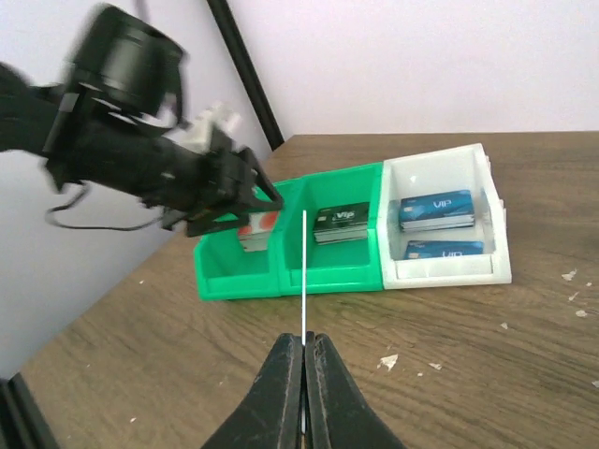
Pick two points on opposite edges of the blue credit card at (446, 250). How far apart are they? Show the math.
Actual size: about 8.4 cm
Edge pixels: (406, 250), (482, 250)
Size in the image = 482 - 406 = 76 px
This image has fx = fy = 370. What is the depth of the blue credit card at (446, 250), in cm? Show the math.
Distance = focal length * actual size / size in the image = 370 * 8.4 / 76 = 40.9 cm
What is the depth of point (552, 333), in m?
0.316
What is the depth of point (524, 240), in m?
0.404
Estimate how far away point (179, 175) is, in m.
0.312
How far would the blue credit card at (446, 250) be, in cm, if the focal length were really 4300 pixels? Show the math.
Distance = focal length * actual size / size in the image = 4300 * 8.4 / 76 = 475.3 cm
